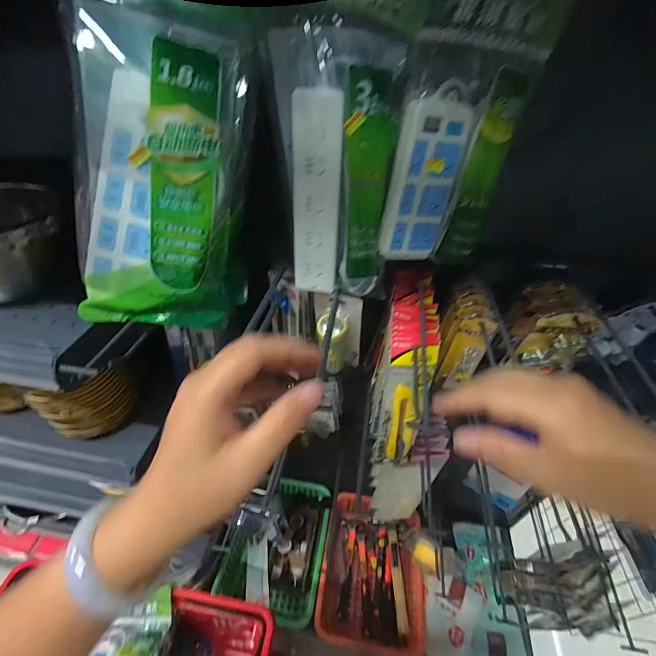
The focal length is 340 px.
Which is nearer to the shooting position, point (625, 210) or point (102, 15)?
point (102, 15)

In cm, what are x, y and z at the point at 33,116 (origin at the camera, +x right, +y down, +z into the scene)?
(-29.3, -21.1, 33.9)

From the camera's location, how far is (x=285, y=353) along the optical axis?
0.634 feet

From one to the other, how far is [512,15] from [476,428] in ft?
1.149

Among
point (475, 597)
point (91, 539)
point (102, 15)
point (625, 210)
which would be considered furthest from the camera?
point (475, 597)

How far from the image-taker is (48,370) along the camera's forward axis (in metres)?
0.350

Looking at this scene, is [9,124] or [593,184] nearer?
[9,124]

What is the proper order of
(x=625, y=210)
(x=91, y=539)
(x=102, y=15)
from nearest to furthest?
(x=91, y=539) → (x=102, y=15) → (x=625, y=210)

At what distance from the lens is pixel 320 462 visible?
1468mm

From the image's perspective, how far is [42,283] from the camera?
42.4 centimetres

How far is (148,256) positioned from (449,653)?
3.992ft

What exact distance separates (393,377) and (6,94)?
49.7cm

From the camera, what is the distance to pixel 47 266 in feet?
1.358

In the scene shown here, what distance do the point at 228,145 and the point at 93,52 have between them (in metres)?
0.130

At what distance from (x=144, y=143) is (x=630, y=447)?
438 millimetres

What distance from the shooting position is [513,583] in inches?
28.44

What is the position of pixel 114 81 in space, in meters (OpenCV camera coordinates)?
(-0.196, -0.226, 0.313)

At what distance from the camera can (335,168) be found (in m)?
0.371

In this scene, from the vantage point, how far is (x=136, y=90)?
1.046 ft

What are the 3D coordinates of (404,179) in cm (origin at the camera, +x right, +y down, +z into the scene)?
(8.3, -16.0, 36.7)

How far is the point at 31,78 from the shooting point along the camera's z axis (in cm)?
32.9

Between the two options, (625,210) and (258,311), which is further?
(625,210)

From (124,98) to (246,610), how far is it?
29.67 inches
